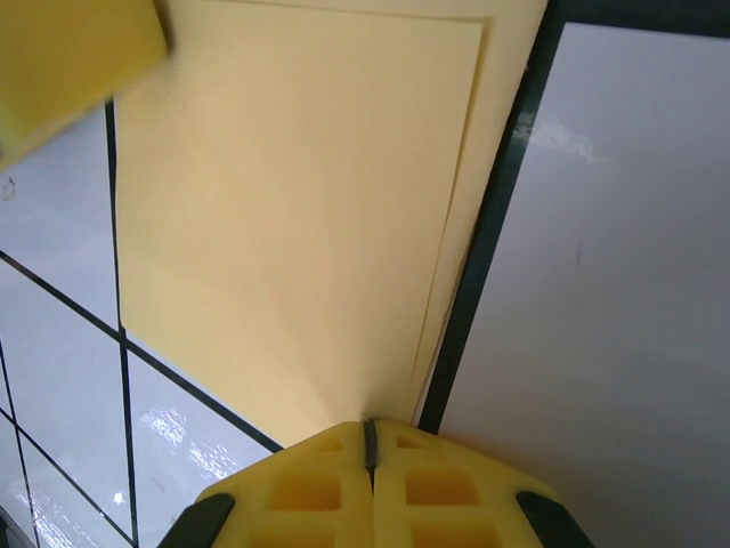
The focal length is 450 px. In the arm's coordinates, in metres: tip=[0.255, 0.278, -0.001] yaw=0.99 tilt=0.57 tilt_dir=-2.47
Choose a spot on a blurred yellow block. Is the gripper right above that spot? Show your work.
Blurred yellow block: at (69, 57)
Where the gripper would land: (377, 441)
Error right in the image ~ -0.050 m
Error up in the image ~ 0.076 m
Image right, in the arm's axes = (cos(yaw), sin(yaw)) = (cos(0.99), sin(0.99)) = (0.549, 0.836)
Image up, in the arm's axes = (-sin(yaw), cos(yaw)) = (-0.836, 0.549)
Move = error right * image right + error up * image up = -0.050 * (0.549, 0.836) + 0.076 * (-0.836, 0.549) = (-0.091, 0.000) m
Target = tip + move = (0.255, 0.278) + (-0.091, 0.000) = (0.164, 0.278) m
Length of the move = sqrt((-0.091)**2 + 0.000**2) = 0.091 m
Lined up (within 0.02 m)? 0.091 >= 0.02, so no
